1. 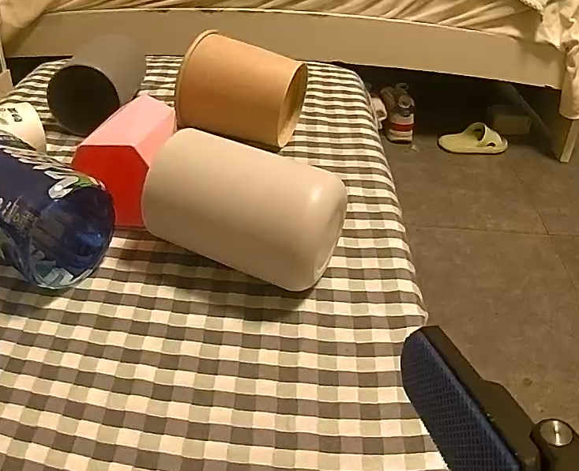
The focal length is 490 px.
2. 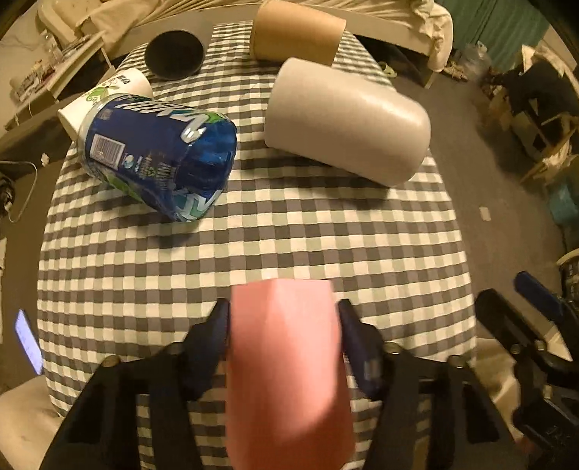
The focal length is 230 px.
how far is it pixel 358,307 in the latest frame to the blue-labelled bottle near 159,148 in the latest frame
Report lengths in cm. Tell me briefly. approx 14.7 cm
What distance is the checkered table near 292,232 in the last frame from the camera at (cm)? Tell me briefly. Looks like 15.4 cm.
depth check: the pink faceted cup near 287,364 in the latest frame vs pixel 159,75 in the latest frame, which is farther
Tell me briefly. Probably pixel 159,75 in the latest frame.
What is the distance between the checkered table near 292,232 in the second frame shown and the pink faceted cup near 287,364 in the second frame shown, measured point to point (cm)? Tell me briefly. I'd say 9.0 cm.
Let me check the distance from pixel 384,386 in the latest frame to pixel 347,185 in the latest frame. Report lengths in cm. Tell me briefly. Roughly 14.0 cm.
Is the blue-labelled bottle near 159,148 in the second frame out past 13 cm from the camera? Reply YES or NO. NO
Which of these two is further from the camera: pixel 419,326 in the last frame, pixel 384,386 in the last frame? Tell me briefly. Pixel 419,326 in the last frame lies farther out.
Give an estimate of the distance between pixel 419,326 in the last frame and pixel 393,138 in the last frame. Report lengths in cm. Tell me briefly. roughly 12.7 cm
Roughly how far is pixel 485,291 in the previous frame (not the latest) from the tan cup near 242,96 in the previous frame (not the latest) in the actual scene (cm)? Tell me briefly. Roughly 83.2 cm.
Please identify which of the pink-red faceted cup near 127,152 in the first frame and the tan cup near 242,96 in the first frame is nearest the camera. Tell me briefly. The pink-red faceted cup.
